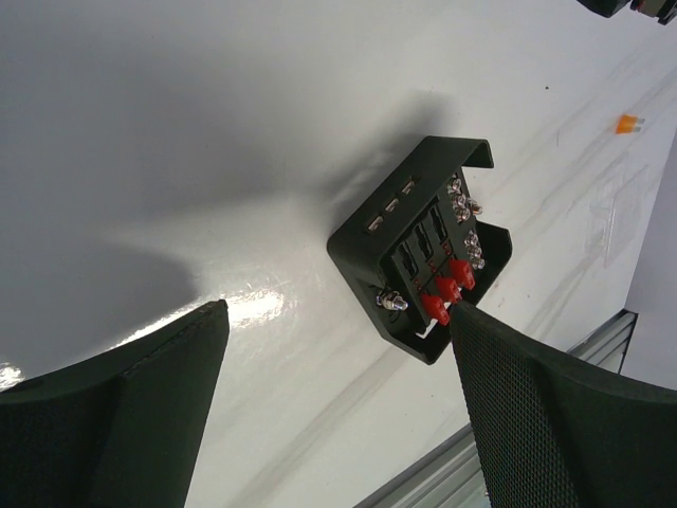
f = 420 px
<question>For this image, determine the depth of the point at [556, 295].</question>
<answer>Around 41 centimetres.</answer>
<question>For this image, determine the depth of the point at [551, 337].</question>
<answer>Around 43 centimetres.</answer>
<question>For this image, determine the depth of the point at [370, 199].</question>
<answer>Around 20 centimetres.</answer>
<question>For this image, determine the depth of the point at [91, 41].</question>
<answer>Around 11 centimetres.</answer>
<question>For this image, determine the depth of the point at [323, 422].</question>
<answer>Around 22 centimetres.</answer>
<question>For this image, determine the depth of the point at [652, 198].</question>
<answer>Around 54 centimetres.</answer>
